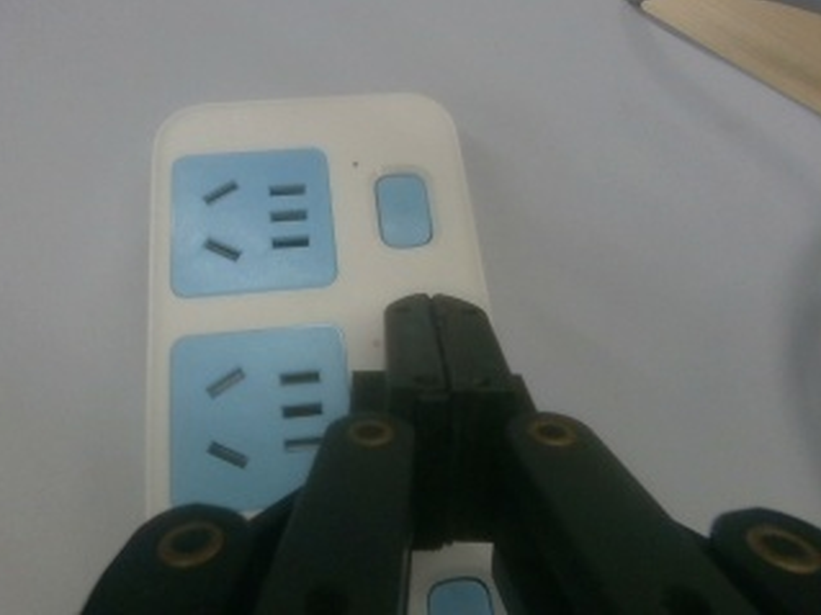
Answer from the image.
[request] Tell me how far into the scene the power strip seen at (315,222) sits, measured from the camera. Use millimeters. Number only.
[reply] 122
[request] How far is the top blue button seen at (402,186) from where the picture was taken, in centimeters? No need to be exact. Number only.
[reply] 13
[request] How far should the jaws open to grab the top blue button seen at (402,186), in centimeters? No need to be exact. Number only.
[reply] 1
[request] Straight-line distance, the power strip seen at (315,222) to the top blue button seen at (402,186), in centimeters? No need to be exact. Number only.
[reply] 2
